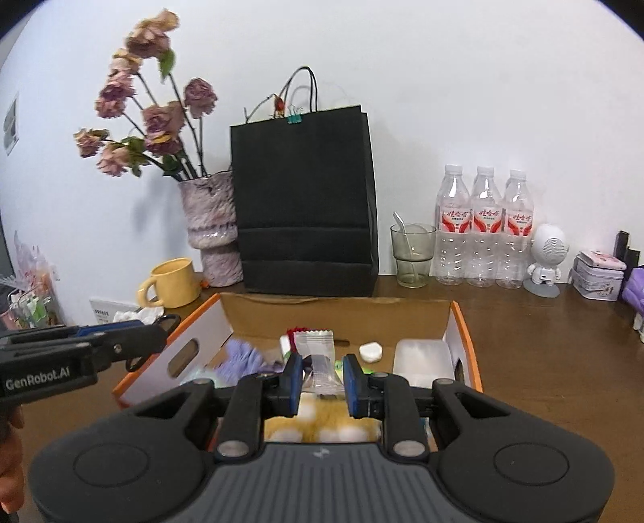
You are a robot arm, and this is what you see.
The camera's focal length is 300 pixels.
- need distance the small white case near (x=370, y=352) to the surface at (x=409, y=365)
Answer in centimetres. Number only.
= 8.0
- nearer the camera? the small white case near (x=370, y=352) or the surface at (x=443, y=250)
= small white case near (x=370, y=352)
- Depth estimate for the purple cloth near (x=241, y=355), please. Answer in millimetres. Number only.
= 328
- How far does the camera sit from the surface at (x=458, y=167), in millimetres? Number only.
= 462
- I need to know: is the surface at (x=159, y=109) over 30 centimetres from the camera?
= Yes
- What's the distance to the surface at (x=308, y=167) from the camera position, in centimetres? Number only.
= 47.1
